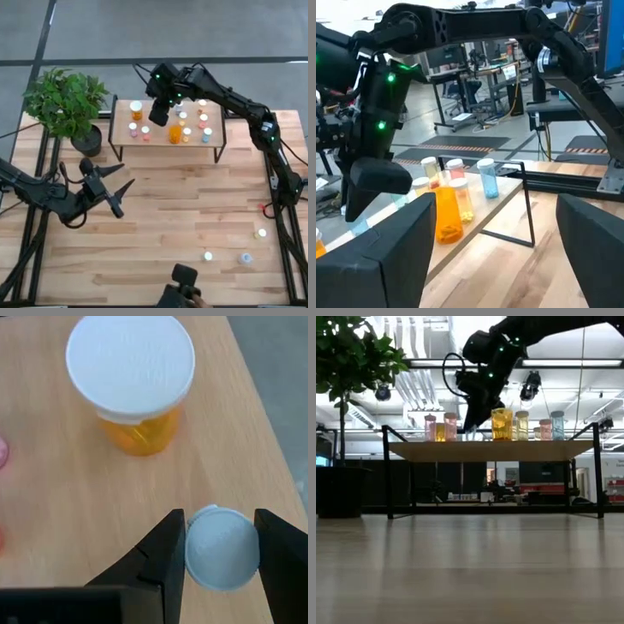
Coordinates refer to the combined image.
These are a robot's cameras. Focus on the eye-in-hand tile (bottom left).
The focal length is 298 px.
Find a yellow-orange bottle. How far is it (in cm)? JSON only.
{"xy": [133, 391], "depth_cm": 10.1}
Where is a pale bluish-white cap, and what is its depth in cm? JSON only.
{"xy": [221, 547], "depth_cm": 9.6}
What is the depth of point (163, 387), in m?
0.103
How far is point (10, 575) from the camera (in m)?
0.144
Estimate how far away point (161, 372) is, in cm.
10.4
